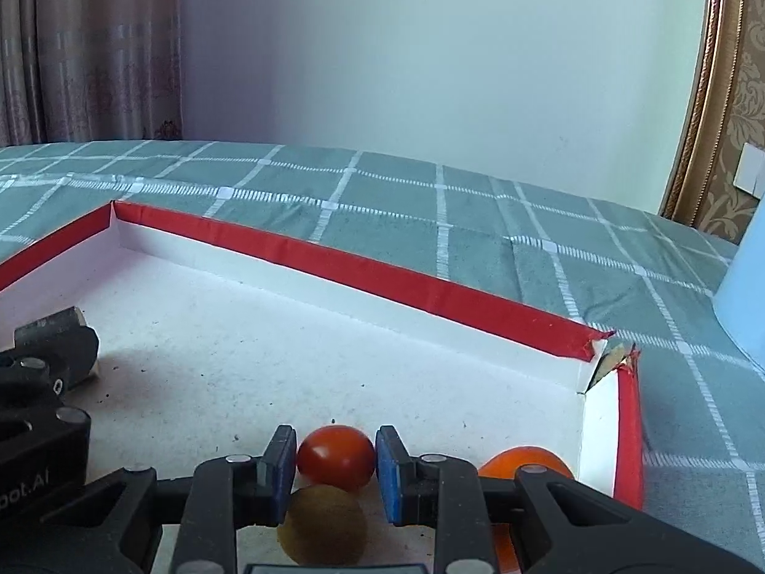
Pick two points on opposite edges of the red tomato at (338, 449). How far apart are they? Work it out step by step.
Real span ≈ 1.9 cm
Opposite edges: (330, 485), (345, 425)
Apparent span = √((345 − 330)² + (485 − 425)²) = 62 px
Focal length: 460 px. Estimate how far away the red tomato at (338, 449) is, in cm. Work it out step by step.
Depth = focal length × real span ÷ apparent span = 460 × 1.9 ÷ 62 = 14.1 cm
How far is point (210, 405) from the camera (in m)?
0.192
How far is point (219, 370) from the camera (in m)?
0.209
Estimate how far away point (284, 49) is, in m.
0.953
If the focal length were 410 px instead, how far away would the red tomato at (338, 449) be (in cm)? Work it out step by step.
Depth = focal length × real span ÷ apparent span = 410 × 1.9 ÷ 62 = 12.6 cm
